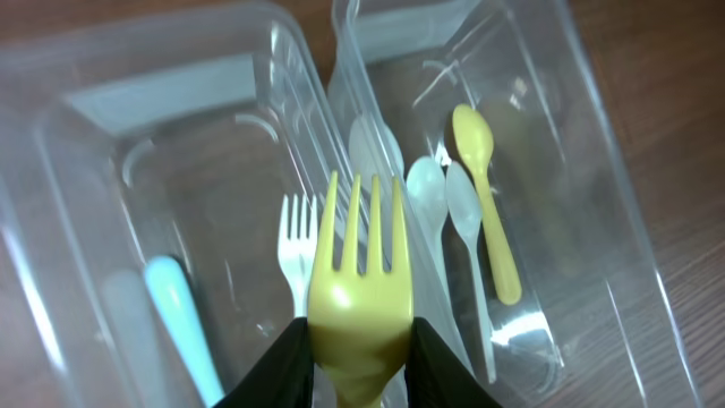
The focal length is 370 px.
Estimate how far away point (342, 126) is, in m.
0.274
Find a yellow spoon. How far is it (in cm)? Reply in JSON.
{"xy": [471, 132], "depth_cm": 28.8}
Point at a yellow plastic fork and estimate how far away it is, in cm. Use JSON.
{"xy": [360, 304], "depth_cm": 9.6}
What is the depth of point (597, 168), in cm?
32.3
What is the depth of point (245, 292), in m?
0.250
